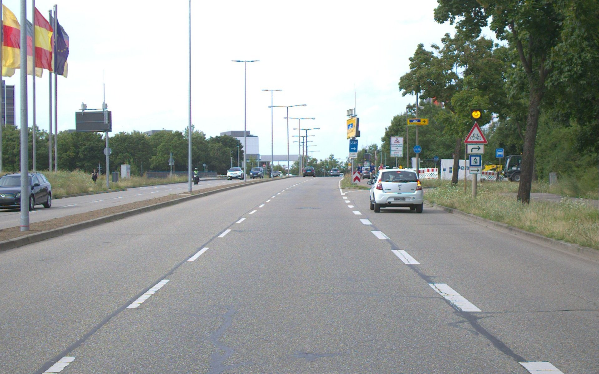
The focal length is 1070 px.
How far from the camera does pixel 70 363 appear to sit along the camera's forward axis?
851cm

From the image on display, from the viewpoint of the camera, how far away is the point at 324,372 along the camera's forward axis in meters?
8.14

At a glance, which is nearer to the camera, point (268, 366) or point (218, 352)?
point (268, 366)

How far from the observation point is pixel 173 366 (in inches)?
334

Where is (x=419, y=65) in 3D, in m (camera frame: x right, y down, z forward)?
(6.52, -6.26, 57.09)

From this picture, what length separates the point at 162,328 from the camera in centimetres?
1039

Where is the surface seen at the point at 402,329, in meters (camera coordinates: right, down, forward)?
(1.02, 1.41, 10.35)

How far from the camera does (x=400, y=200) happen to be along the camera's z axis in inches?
1422

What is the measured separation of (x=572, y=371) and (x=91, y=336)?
14.4 ft

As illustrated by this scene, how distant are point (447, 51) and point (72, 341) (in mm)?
51179

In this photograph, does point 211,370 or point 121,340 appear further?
point 121,340

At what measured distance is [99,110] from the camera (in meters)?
78.3

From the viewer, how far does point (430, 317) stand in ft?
36.7

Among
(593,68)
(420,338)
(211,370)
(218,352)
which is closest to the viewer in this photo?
(211,370)

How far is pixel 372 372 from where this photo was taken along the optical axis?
821 centimetres

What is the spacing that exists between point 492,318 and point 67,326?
171 inches

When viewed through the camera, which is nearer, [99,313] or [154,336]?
[154,336]

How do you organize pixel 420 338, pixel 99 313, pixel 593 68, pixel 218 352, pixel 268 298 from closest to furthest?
pixel 218 352, pixel 420 338, pixel 99 313, pixel 268 298, pixel 593 68

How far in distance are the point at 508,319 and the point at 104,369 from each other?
4.71m

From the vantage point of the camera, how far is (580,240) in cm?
2121

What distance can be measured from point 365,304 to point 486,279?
3.57 metres

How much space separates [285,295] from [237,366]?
4.53 meters

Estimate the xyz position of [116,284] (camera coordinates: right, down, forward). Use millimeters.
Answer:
(-2375, 1329, 14059)
